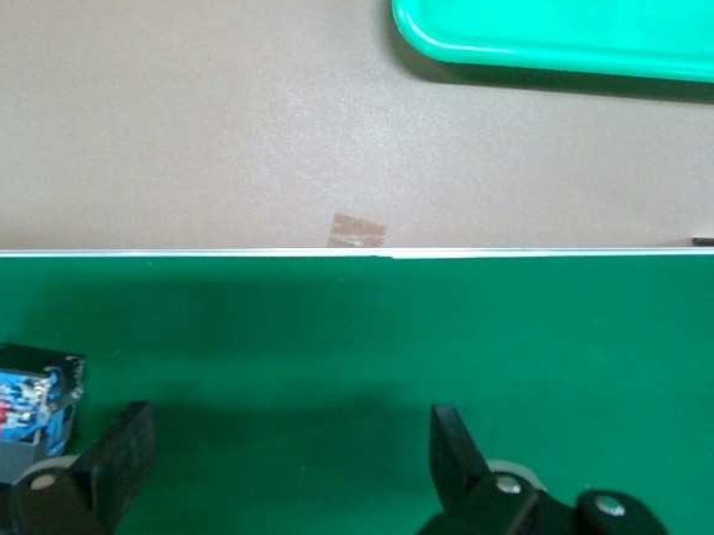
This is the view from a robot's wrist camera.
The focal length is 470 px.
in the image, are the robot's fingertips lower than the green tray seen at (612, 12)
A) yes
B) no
A)
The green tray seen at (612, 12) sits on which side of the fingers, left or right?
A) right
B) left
A)
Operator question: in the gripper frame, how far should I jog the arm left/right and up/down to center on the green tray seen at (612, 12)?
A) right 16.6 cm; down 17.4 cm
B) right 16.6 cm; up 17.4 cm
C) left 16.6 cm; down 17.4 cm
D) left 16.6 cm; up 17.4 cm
B)
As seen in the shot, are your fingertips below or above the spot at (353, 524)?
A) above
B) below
A)
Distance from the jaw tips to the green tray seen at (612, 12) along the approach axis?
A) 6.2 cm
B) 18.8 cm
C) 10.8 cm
C)
